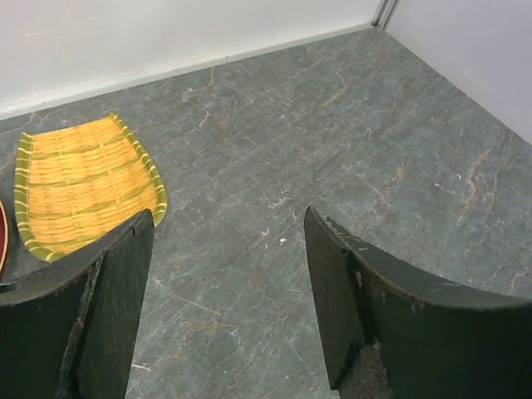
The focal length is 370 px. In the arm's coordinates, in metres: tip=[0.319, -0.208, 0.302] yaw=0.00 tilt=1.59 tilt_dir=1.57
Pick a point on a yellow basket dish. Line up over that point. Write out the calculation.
Yellow basket dish: pixel (87, 176)
Going straight down, the gripper lands at: (205, 380)
Offset right in the picture ≈ -0.166 m
Offset up in the picture ≈ 0.233 m
Picture right, in the arm's axes = (cos(yaw), sin(yaw)) = (cos(0.00), sin(0.00)) = (1.000, 0.000)
Picture up, in the arm's axes = (-sin(yaw), cos(yaw)) = (0.000, 1.000)
Move = offset right * picture right + offset up * picture up = -0.166 * (1.000, 0.000) + 0.233 * (0.000, 1.000) = (-0.166, 0.233) m
New position = tip + move = (0.319, -0.208) + (-0.166, 0.233) = (0.153, 0.025) m
Distance to move = sqrt((-0.166)^2 + 0.233^2) = 0.286 m
Lined up before moving (within 0.02 m)? 0.286 >= 0.02, so no
